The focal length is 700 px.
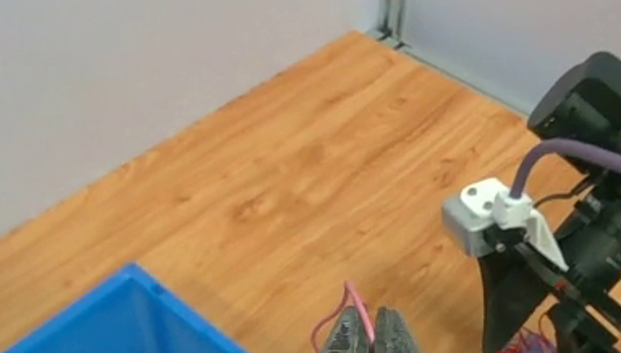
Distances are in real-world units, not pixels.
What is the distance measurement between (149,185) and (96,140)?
7.2 cm

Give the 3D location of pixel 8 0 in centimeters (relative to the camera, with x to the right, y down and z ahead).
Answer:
(-24.8, -14.4, 61.9)

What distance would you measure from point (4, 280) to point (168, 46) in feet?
0.953

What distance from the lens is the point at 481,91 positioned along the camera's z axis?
1.020 metres

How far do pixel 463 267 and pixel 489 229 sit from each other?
295 mm

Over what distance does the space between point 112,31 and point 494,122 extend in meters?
0.465

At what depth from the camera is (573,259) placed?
0.451 m

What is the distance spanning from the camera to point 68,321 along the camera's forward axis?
0.518 meters

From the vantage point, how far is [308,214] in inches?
29.84

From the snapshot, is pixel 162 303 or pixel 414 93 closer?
pixel 162 303

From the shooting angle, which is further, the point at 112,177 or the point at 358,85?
the point at 358,85

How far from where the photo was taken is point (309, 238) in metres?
0.731

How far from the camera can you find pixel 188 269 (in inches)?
27.49

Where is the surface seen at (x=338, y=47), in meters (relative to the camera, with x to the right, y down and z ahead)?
(0.042, -0.178, 0.995)

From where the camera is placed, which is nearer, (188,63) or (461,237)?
(461,237)

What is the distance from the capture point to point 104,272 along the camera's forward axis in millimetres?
694

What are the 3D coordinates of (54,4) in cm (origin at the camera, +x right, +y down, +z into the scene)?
(-22.3, -15.0, 65.2)

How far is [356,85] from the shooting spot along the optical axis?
36.72 inches

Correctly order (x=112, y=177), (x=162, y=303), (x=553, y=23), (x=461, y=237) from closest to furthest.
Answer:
(x=461, y=237) < (x=162, y=303) < (x=112, y=177) < (x=553, y=23)

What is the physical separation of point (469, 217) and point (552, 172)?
213 mm

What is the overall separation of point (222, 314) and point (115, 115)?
25.1 cm

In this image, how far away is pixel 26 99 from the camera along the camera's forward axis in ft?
2.213

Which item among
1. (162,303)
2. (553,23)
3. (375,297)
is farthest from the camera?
(553,23)
